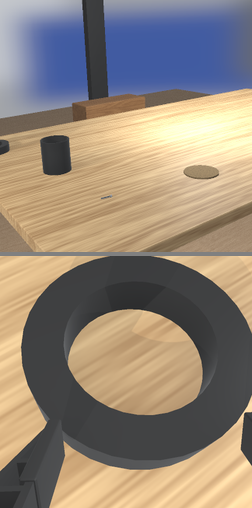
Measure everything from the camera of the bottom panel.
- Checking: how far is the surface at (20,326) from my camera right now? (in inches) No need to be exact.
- About 7 in from the camera.
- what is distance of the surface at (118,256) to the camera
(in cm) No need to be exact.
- Looks like 17 cm.
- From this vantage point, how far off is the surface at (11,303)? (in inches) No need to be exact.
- Somewhere near 7 in.
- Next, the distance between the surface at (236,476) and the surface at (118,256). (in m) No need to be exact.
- About 0.13 m, straight-line.
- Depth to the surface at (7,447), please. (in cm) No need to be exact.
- About 15 cm.
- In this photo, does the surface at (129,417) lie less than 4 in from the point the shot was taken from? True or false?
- false
